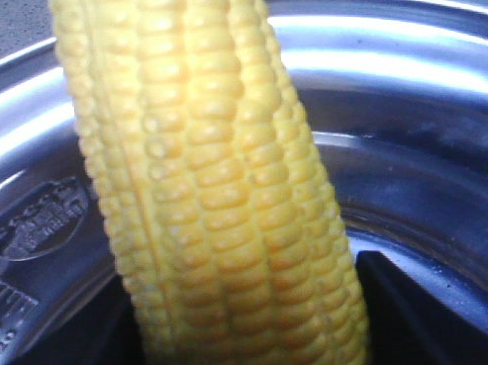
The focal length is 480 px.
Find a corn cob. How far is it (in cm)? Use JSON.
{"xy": [224, 227], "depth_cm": 8.2}
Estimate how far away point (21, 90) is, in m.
0.113
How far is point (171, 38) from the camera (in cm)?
8.1
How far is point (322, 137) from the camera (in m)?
0.145
